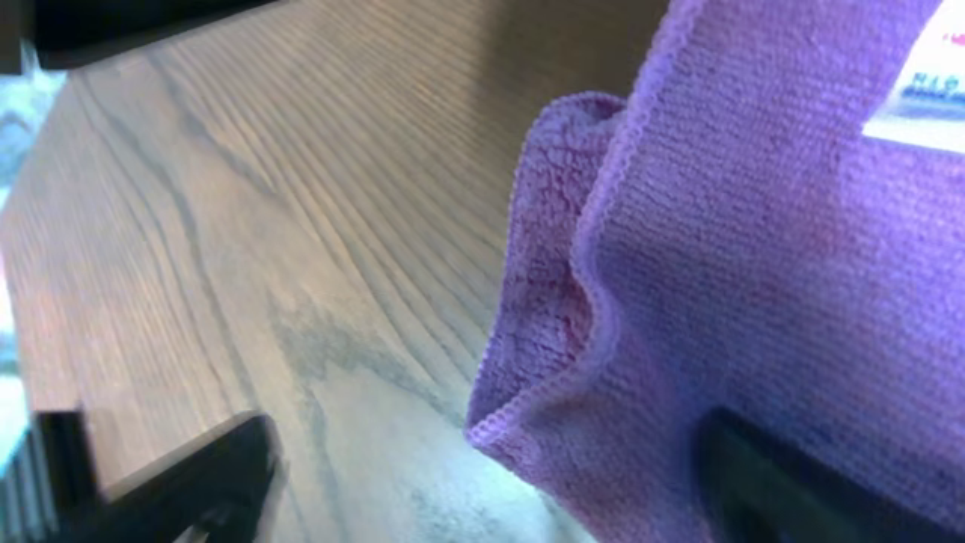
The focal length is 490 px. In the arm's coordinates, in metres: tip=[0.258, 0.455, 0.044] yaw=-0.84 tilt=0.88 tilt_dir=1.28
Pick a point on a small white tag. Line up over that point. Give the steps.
Small white tag: pixel (920, 118)
Spot straight below the gripper: (477, 449)
Offset right in the picture: about 0.074 m
Offset up in the picture: about 0.045 m
Picture right, in the arm's axes = (cos(yaw), sin(yaw)) = (cos(-0.84), sin(-0.84)) = (0.667, -0.745)
Picture up, in the arm's axes = (-sin(yaw), cos(yaw)) = (0.745, 0.667)
Move = offset right * picture right + offset up * picture up = 0.074 * (0.667, -0.745) + 0.045 * (0.745, 0.667) = (0.083, -0.025) m
New position = tip + move = (0.258, 0.455) + (0.083, -0.025) = (0.341, 0.430) m
Distance to move = sqrt(0.083^2 + (-0.025)^2) = 0.087 m
Lined up before the move (within 0.02 m)? 0.087 >= 0.02, so no
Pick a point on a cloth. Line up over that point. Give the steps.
Cloth: pixel (735, 273)
Spot straight below the gripper: (477, 449)
Offset right in the picture: about 0.049 m
Offset up in the picture: about 0.029 m
Picture right, in the arm's axes = (cos(yaw), sin(yaw)) = (cos(-0.84), sin(-0.84)) = (0.667, -0.745)
Picture up, in the arm's axes = (-sin(yaw), cos(yaw)) = (0.745, 0.667)
Move = offset right * picture right + offset up * picture up = 0.049 * (0.667, -0.745) + 0.029 * (0.745, 0.667) = (0.054, -0.017) m
New position = tip + move = (0.258, 0.455) + (0.054, -0.017) = (0.312, 0.438) m
Distance to move = sqrt(0.054^2 + (-0.017)^2) = 0.057 m
Lined up before the move (within 0.02 m)? 0.057 >= 0.02, so no
